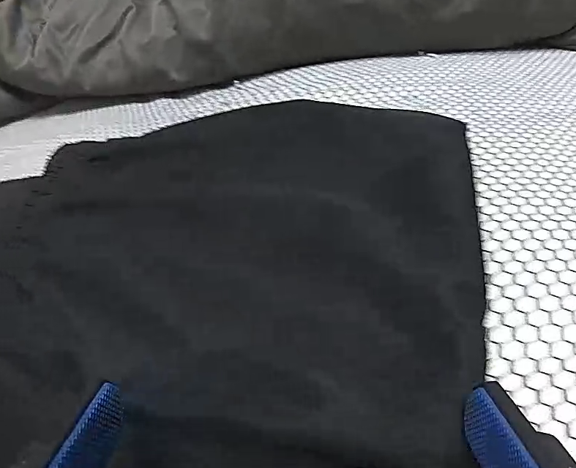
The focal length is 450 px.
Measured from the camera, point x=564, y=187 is 24.2 centimetres away.
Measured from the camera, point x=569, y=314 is 16.7 centimetres away.
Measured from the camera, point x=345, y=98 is 42.0 centimetres away.
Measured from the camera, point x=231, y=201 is 23.7 centimetres away.
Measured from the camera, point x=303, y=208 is 22.0 centimetres away.
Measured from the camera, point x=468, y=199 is 22.6 centimetres away.
